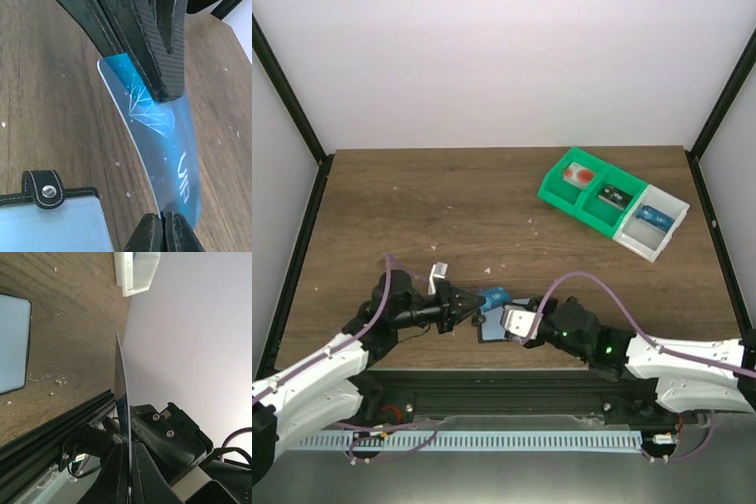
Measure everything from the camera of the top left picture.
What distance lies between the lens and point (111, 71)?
8.7 centimetres

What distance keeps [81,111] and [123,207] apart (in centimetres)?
10.6

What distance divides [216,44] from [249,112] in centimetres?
18.7

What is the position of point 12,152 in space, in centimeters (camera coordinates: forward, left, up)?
(23.8, 8.9, -2.1)

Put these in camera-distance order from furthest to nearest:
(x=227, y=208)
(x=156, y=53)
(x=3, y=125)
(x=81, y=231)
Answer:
(x=227, y=208), (x=3, y=125), (x=81, y=231), (x=156, y=53)

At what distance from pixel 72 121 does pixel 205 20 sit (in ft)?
1.756

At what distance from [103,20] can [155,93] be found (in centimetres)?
2.8

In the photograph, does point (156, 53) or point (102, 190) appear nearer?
point (156, 53)

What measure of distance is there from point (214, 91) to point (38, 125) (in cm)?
34.8

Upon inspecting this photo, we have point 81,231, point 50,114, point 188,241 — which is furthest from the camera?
point 50,114

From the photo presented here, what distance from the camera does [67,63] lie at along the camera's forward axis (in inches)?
12.92

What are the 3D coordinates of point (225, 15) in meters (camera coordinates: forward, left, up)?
(0.819, -0.294, 0.328)

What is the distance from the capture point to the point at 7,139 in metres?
0.242

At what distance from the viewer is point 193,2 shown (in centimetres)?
17.6

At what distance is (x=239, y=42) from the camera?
30.19 inches

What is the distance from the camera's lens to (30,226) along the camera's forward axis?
20.6 centimetres

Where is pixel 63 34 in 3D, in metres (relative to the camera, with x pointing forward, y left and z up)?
(0.349, 0.073, 0.108)

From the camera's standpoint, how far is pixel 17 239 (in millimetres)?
197

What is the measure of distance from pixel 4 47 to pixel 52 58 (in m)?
0.048

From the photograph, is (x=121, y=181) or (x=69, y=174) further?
(x=121, y=181)

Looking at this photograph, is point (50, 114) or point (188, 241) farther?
point (50, 114)

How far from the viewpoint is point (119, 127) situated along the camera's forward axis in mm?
320

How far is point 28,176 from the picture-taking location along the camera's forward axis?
212mm
